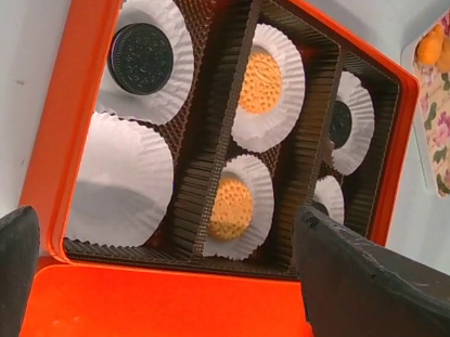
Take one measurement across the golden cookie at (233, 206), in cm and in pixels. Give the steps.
Actual size ≈ 4.7 cm
Opposite edges: (225, 240), (240, 181)
Size in the image = √((240 - 225)² + (240 - 181)²) = 61 px
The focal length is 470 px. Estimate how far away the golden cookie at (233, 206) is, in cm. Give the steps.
Distance = focal length × actual size / size in the image = 470 × 4.7 / 61 = 36.2 cm
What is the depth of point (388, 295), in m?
0.08
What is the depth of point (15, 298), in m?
0.12
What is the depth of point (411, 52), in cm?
50.3
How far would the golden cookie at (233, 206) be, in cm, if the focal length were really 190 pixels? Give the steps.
Distance = focal length × actual size / size in the image = 190 × 4.7 / 61 = 14.6 cm
